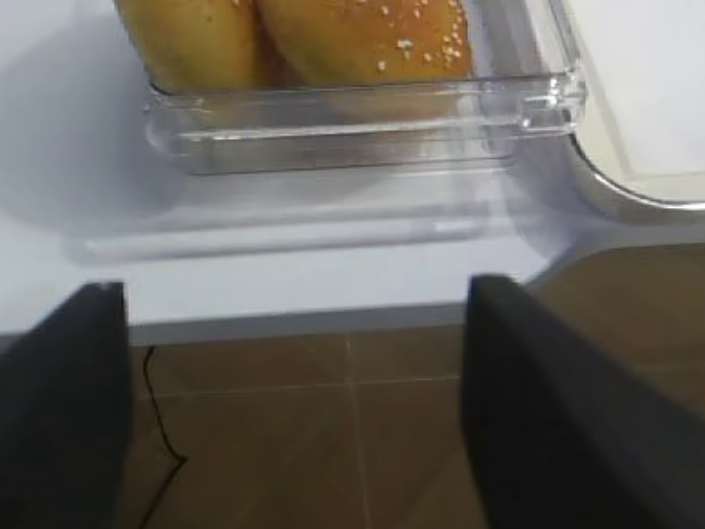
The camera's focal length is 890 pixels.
Relative to the camera, point (234, 348) sits at a depth of 111.7 centimetres.
Measured from the camera, point (305, 31) is 26.2 centimetres away.
The distance from the camera to point (209, 102) is 25.9 centimetres.
Relative to the camera, point (546, 207) sits at a depth of 31.5 centimetres.
